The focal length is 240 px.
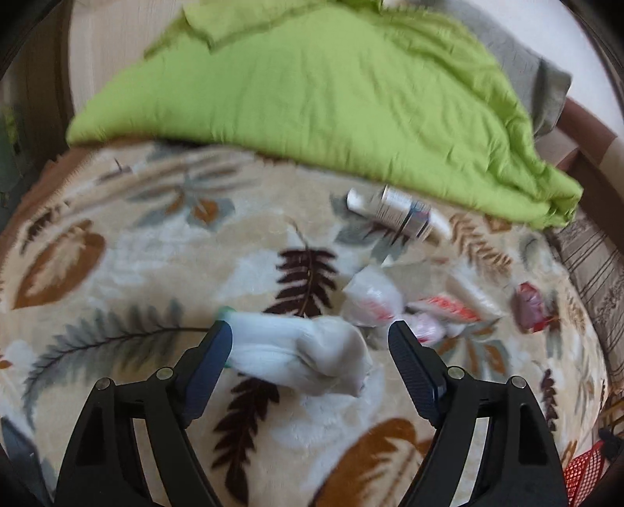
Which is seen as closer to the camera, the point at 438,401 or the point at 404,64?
the point at 438,401

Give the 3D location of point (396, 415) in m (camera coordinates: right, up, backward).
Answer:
(0.068, -0.124, -0.153)

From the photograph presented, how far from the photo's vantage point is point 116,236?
0.649ft

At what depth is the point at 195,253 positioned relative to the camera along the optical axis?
8.02 inches

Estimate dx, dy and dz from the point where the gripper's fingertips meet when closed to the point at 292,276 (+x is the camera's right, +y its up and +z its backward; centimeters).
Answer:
(-1.6, 2.0, -8.1)

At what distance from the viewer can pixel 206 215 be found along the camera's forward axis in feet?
0.798

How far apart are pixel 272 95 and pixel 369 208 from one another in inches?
8.71

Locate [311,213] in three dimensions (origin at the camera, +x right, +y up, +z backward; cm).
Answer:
(0.0, 5.5, -27.9)

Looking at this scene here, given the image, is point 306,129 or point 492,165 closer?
point 306,129

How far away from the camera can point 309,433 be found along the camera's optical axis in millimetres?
134

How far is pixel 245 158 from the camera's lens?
323 mm

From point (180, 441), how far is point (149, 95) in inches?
16.84

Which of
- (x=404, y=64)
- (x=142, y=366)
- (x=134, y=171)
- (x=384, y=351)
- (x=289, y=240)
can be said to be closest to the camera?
(x=142, y=366)

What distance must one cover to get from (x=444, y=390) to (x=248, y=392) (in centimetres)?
12.5

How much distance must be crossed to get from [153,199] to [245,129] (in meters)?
0.162

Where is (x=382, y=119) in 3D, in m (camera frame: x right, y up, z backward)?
(0.120, 0.236, -0.341)

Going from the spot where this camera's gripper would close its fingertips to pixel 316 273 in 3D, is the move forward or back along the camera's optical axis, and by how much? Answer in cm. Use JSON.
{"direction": "forward", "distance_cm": 9.4}

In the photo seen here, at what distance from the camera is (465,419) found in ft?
0.158

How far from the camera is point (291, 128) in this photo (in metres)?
0.310

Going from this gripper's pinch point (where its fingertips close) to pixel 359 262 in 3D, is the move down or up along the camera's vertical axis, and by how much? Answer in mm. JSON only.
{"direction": "up", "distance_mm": 32}

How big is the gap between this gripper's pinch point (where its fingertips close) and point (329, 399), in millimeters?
73

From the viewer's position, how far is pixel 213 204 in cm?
25.8

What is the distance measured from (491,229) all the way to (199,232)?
19.34 inches

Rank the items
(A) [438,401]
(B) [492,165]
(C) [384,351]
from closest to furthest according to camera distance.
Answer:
(A) [438,401] → (C) [384,351] → (B) [492,165]

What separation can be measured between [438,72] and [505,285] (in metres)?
0.486

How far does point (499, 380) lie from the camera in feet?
0.592

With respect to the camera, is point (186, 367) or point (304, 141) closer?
point (186, 367)
